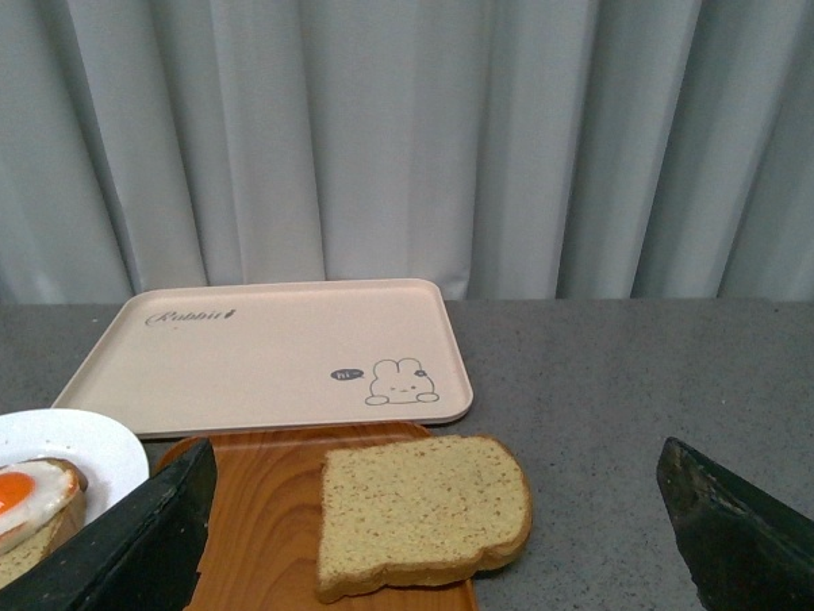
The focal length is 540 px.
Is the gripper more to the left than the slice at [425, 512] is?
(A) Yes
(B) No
(A)
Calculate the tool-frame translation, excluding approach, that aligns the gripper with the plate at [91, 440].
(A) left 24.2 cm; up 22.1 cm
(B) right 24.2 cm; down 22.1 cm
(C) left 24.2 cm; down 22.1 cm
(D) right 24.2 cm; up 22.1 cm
(C)
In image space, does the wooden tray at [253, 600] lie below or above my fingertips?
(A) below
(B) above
(A)
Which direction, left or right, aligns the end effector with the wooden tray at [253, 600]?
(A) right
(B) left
(B)
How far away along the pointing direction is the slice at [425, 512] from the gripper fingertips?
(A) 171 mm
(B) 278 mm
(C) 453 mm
(A)
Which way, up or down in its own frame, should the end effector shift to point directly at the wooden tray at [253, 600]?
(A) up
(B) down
(B)
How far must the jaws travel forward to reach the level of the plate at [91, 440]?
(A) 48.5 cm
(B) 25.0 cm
(B)
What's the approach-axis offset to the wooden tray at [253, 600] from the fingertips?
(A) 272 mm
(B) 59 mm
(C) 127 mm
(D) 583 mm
(C)
